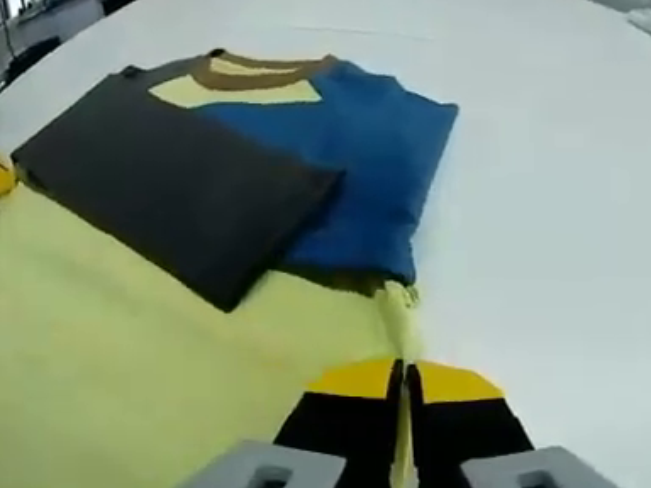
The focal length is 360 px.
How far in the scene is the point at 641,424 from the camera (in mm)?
88

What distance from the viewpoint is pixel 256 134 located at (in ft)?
0.70

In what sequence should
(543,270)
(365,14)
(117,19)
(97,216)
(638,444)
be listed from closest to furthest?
(638,444)
(543,270)
(97,216)
(365,14)
(117,19)

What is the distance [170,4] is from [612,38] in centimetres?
81.1

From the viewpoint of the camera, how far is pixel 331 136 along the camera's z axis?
0.671 ft

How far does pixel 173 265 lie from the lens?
15.7 cm

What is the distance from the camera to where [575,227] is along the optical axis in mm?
152

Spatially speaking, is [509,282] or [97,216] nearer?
[509,282]

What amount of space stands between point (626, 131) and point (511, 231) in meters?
0.18

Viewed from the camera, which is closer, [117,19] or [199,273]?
[199,273]

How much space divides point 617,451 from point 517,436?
0.08 m

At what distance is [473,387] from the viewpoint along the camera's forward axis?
8.8 centimetres

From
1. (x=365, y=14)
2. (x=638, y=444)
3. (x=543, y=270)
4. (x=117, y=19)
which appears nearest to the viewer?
(x=638, y=444)

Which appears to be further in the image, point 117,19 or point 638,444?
point 117,19

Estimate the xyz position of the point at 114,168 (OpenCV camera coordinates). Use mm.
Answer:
(-143, -44, 205)

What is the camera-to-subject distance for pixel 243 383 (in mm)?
125

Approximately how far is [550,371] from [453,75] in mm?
242

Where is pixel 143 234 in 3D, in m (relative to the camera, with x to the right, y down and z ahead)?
(-0.096, -0.002, 0.170)

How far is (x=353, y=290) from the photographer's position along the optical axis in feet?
0.47

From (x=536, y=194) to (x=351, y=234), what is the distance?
10.6 cm

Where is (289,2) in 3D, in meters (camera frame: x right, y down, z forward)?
(-0.069, -0.344, 0.433)

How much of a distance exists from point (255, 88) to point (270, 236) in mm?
148

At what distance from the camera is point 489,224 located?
0.16m
